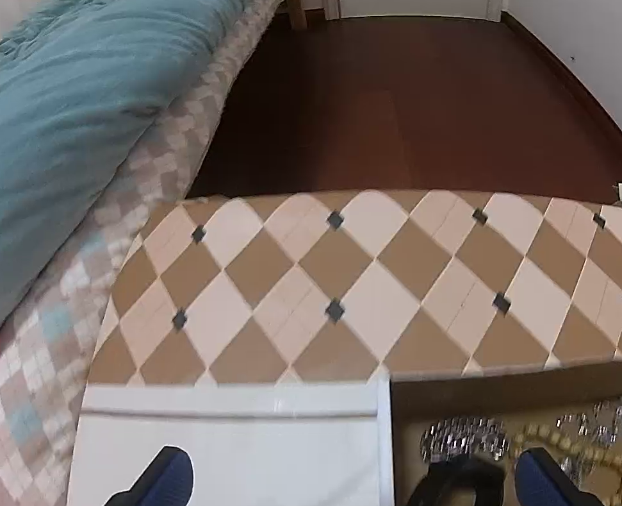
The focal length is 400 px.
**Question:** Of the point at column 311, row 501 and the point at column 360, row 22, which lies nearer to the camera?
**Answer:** The point at column 311, row 501

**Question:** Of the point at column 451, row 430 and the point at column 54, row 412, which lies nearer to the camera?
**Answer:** The point at column 451, row 430

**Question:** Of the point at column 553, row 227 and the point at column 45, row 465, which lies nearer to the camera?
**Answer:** The point at column 45, row 465

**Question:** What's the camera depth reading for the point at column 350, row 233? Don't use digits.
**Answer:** Thirty-one centimetres

